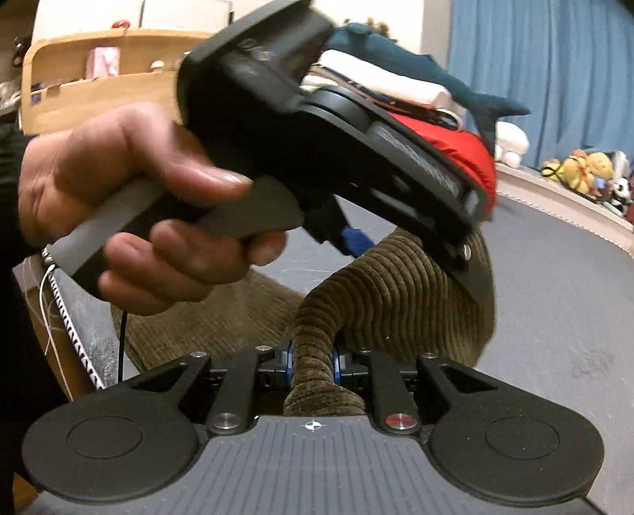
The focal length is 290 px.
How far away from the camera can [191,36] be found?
104.3 centimetres

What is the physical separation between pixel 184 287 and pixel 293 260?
51.8 centimetres

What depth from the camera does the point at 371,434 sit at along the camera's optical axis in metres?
0.054

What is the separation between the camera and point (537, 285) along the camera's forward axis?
1.950ft

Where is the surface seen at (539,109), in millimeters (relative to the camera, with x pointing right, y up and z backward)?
(1539, 1083, -1402)

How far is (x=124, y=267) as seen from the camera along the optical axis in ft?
0.329

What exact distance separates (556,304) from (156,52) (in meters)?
1.781

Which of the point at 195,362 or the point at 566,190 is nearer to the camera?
the point at 195,362

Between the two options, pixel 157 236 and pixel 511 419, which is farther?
pixel 157 236

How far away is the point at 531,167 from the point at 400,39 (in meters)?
1.209

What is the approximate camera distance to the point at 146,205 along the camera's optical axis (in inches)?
4.05

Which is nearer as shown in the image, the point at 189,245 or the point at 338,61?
the point at 189,245

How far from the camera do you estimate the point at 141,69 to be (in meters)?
0.993

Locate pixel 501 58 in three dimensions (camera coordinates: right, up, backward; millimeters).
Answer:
(1314, 1469, -1404)

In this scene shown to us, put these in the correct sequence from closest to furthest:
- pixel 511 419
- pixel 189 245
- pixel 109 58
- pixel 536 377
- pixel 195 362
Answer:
pixel 511 419
pixel 195 362
pixel 189 245
pixel 536 377
pixel 109 58

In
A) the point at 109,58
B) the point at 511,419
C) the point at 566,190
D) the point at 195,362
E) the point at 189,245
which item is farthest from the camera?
the point at 566,190

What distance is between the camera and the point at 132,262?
0.101 m

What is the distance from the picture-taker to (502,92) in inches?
60.02

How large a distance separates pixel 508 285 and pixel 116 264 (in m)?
0.718

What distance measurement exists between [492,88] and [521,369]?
2.079 metres

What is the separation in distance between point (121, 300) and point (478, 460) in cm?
13.2

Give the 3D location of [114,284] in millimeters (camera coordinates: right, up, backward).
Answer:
(-84, -7, -103)

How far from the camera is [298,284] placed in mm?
560
